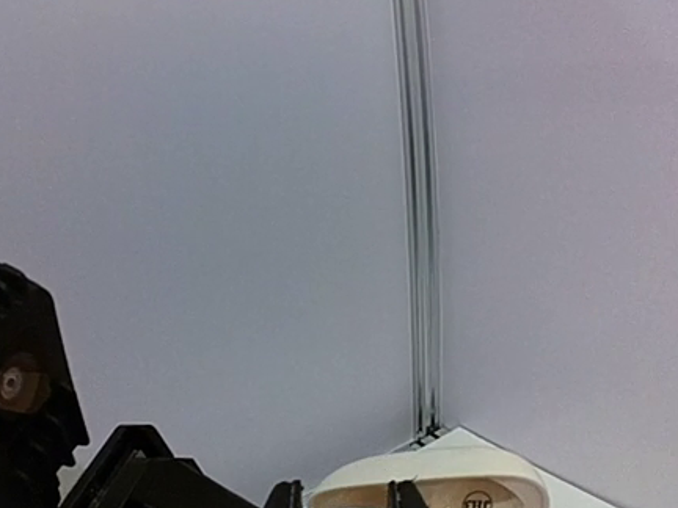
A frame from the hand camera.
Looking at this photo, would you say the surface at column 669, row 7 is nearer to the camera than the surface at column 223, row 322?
Yes.
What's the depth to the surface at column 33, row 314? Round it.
0.10 m.
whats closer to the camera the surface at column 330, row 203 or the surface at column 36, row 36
The surface at column 36, row 36.
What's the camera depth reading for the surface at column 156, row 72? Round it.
0.51 m.
